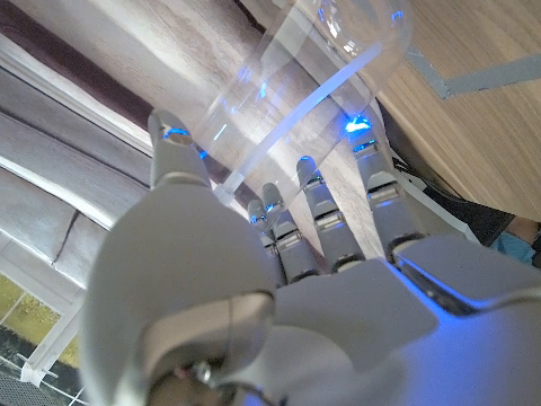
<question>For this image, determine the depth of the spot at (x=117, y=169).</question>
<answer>Approximately 38.3 centimetres.</answer>
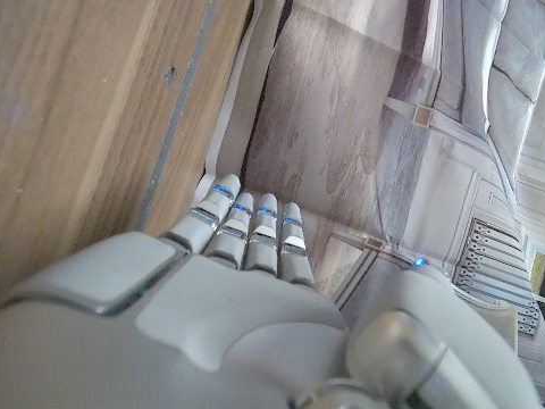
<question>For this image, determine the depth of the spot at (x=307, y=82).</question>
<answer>Approximately 34.2 centimetres.</answer>
